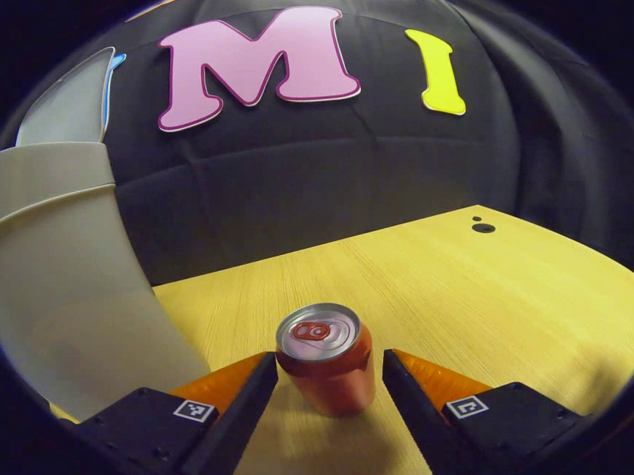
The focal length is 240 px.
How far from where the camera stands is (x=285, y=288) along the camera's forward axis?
379mm

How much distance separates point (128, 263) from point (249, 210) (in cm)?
29.7

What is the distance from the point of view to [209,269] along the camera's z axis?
477 mm

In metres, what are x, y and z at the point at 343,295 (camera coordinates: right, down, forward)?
(0.038, 0.097, 0.332)

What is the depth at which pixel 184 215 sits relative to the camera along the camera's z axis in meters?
0.400

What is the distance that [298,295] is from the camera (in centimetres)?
35.4

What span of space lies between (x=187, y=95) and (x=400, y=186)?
1.551 feet

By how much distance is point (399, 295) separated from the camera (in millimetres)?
306

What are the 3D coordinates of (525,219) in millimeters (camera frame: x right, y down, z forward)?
(698, -85, 556)

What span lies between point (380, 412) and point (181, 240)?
46.7cm

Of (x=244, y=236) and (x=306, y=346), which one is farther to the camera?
(x=244, y=236)

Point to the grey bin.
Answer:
[62,275]

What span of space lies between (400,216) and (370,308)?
31.3cm

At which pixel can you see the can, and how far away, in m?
(325, 358), 0.114 m

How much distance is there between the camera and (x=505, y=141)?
468 millimetres

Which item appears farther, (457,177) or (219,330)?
(457,177)

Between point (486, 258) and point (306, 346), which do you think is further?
point (486, 258)

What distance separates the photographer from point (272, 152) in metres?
0.384

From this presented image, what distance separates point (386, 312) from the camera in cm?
27.9
